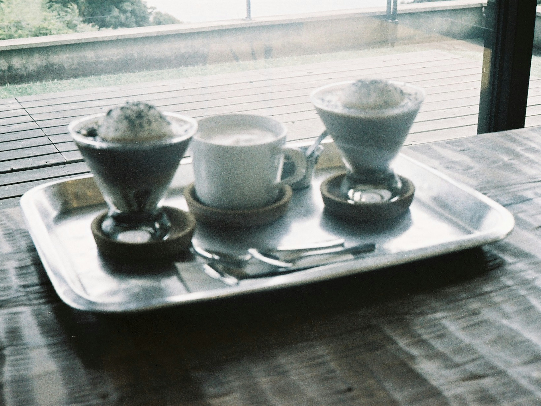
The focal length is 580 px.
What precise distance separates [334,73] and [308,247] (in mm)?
1407

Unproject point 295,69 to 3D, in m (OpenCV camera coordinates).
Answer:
(0.08, -0.43, 1.87)

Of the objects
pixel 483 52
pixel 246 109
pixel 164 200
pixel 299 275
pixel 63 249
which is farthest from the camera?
pixel 246 109

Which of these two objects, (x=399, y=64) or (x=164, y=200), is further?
(x=399, y=64)

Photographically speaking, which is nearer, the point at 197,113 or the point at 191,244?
the point at 191,244

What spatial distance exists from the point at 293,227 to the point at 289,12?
49.8 inches

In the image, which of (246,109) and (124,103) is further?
(246,109)

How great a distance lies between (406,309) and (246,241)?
6.3 inches

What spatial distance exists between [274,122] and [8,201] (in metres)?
1.03

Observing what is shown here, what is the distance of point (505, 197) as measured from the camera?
0.61 metres

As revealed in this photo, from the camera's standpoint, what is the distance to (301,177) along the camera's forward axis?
555 mm

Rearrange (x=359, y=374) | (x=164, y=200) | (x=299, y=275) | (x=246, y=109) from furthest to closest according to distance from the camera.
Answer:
(x=246, y=109)
(x=164, y=200)
(x=299, y=275)
(x=359, y=374)

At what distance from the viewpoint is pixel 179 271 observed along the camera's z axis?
1.54ft

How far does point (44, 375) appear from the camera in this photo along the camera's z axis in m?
0.36

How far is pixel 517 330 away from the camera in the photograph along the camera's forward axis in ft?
1.31

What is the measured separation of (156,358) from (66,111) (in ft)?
4.98

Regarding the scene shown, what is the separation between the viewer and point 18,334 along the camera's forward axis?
1.31ft

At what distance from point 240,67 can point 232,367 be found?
1522mm

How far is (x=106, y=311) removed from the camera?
397 millimetres

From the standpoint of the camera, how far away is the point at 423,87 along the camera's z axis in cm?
190

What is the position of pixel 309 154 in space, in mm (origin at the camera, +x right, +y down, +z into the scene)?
(42, -53, 625)

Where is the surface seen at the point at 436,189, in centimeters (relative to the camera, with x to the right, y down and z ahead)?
(18, -1, 62)

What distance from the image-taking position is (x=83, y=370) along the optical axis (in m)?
0.36
